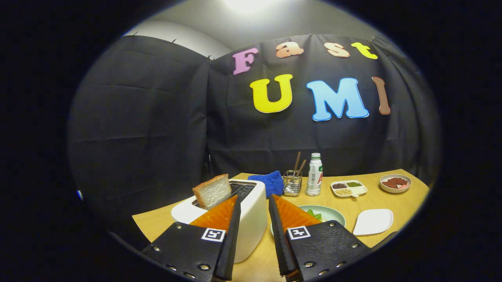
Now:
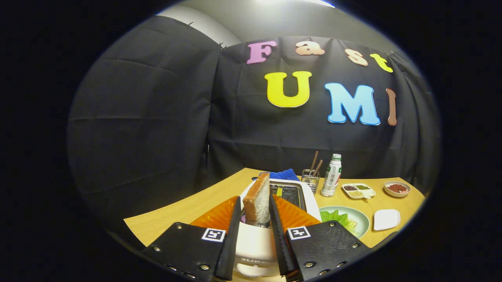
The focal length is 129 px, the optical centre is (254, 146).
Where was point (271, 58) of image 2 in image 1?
[254, 66]
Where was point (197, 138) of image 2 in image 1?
[198, 149]
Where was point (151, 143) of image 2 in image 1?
[156, 156]
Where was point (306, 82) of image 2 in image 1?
[287, 84]
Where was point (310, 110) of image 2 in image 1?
[295, 112]
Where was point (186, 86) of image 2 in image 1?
[181, 103]
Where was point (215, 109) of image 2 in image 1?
[210, 121]
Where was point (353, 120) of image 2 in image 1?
[338, 115]
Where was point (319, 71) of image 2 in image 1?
[300, 71]
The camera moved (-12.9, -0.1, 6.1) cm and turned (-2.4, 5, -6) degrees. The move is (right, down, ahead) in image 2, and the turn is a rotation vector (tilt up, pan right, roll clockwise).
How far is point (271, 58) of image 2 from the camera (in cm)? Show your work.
Same point in image 1: (254, 66)
Lens distortion: too large to triangulate
Depth by eye ≈ 78.4 cm
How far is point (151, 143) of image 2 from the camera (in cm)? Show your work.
Same point in image 1: (156, 156)
Lens distortion: too large to triangulate
Depth by eye ≈ 56.3 cm
